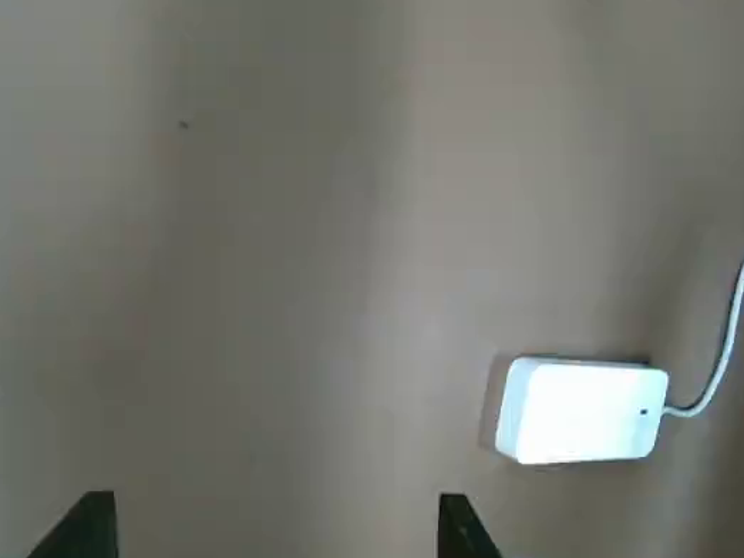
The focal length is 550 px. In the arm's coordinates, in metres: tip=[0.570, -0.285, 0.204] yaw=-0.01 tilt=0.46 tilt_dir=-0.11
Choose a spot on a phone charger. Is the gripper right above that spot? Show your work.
Phone charger: pixel (568, 410)
Going straight down, the gripper lands at: (153, 355)
Offset right in the image ≈ 0.336 m
Offset up in the image ≈ -0.079 m
Image right, in the arm's axes = (cos(yaw), sin(yaw)) = (cos(-0.01), sin(-0.01)) = (1.000, -0.010)
Image up, in the arm's axes = (-sin(yaw), cos(yaw)) = (0.010, 1.000)
Move = offset right · image right + offset up · image up = 0.336 · (1.000, -0.010) + (-0.079) · (0.010, 1.000) = (0.335, -0.082) m
Target = tip + move = (0.570, -0.285) + (0.335, -0.082) = (0.905, -0.367) m
Distance to move = √(0.335² + (-0.082)²) = 0.345 m
Lined up (within 0.02 m)? 0.345 ≥ 0.02, so no
